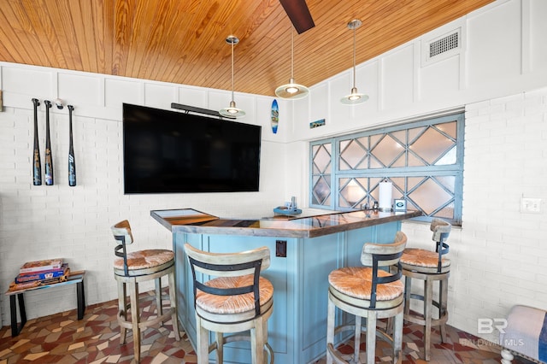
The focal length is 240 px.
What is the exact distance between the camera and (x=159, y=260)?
6.66 feet

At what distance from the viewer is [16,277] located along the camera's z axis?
2559 millimetres

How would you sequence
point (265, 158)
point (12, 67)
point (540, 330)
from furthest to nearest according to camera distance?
1. point (265, 158)
2. point (12, 67)
3. point (540, 330)

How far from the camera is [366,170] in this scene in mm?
3396

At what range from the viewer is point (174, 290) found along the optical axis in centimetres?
217

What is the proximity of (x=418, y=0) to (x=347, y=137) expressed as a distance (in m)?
1.82

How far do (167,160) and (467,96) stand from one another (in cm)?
354

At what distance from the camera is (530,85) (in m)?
1.98

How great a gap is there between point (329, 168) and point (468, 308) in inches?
94.4

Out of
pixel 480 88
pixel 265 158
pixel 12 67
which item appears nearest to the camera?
pixel 480 88

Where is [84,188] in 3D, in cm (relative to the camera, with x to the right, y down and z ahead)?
(-236, 8, 298)

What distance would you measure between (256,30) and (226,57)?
0.66 meters

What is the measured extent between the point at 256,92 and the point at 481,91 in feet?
9.79

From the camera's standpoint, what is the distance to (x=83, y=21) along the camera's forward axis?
2.10 metres

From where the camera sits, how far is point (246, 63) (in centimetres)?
301

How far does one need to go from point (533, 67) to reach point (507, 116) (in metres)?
0.40

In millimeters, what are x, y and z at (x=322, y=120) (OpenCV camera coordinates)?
(781, -985, 3793)

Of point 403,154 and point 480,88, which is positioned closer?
point 480,88

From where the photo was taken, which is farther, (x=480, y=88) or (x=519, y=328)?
(x=480, y=88)

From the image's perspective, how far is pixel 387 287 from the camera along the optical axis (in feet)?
5.12

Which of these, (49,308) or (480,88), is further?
(49,308)

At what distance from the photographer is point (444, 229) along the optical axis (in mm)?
1978

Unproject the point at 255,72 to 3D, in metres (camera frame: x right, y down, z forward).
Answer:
(-0.24, -1.50, 3.27)
